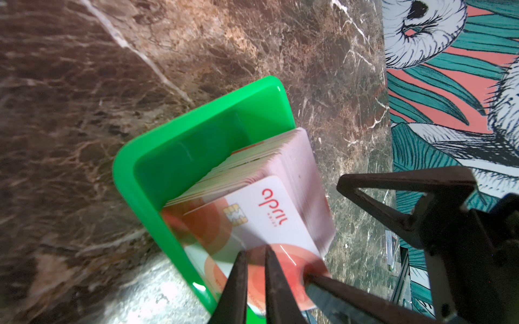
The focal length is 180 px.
**Question:** Would lining up on the green tray at x=206, y=144 mean heading right? Yes or no?
**Answer:** no

**Question:** Camera-to-green tray at x=206, y=144 range? Tell me briefly.
**Answer:** Close to 11.9 cm.

